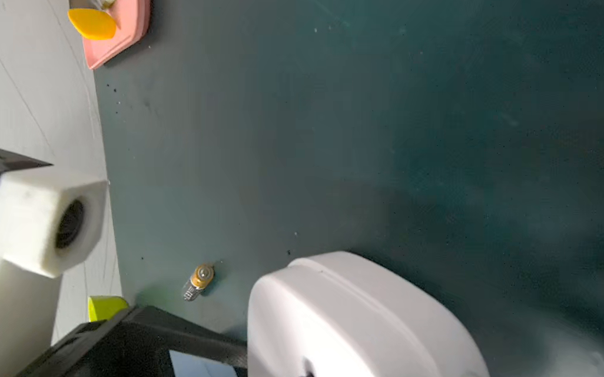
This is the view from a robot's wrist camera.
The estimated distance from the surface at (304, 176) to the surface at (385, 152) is 5.2 centimeters.
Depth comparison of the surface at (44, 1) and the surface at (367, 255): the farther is the surface at (44, 1).
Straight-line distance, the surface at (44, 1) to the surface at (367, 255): 66.2 centimeters.
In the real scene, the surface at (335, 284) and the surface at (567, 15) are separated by 9.4 centimeters, point to point.
